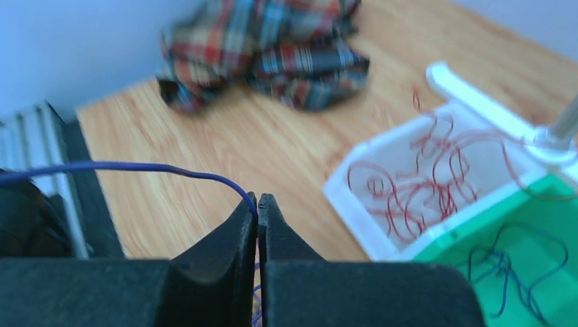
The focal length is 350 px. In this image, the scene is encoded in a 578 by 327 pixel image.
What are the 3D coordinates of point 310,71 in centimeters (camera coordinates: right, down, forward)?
(3.1, -13.3, 50.1)

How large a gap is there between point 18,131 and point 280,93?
42.1cm

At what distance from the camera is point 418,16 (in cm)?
65.6

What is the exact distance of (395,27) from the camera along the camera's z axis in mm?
636

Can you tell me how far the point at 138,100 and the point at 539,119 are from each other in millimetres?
597

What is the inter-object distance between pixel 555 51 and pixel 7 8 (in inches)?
32.55

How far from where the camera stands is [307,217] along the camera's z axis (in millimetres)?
413

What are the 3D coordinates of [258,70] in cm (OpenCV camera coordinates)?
(-4.6, -14.0, 51.6)

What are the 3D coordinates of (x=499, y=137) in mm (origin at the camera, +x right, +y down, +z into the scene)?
(217, -27, 364)

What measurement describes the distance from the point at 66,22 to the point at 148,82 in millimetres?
145

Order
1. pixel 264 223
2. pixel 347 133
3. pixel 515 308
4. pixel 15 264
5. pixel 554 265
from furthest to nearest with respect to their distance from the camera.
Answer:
pixel 347 133 > pixel 554 265 > pixel 515 308 > pixel 264 223 > pixel 15 264

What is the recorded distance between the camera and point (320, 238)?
1.300 ft

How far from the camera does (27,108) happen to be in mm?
556

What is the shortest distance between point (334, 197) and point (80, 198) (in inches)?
13.67

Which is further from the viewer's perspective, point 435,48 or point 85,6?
point 435,48

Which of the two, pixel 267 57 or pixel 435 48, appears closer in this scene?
pixel 267 57

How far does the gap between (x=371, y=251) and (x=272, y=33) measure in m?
0.318

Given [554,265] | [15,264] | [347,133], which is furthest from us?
[347,133]

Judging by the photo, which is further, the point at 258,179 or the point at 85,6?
the point at 85,6

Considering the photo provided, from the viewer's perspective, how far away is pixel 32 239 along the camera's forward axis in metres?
0.323

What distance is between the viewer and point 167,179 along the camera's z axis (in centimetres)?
45.7

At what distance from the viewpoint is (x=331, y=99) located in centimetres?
49.7

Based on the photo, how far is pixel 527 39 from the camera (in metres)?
0.595
